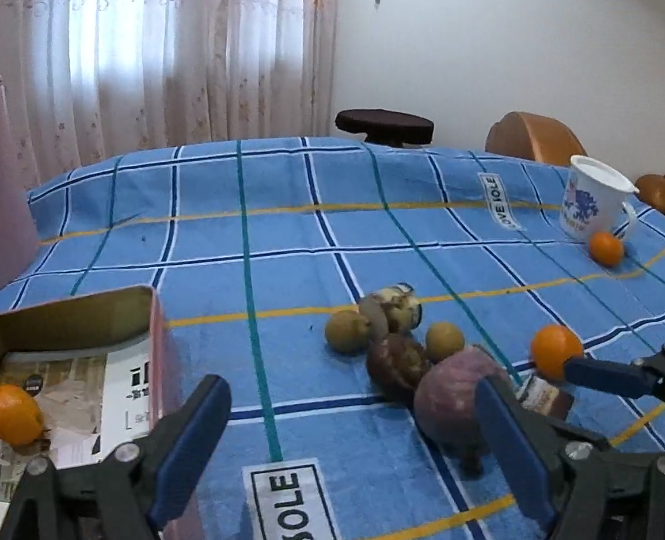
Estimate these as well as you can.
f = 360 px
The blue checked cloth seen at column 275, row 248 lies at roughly three hundred fifteen millimetres from the camera.
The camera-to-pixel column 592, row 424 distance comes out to one hundred sixty-one millimetres.
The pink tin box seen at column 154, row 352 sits one hundred forty-nine millimetres from the camera.
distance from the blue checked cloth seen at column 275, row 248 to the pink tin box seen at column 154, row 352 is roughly one hundred seventy-nine millimetres
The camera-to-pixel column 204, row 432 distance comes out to eighty-nine millimetres.
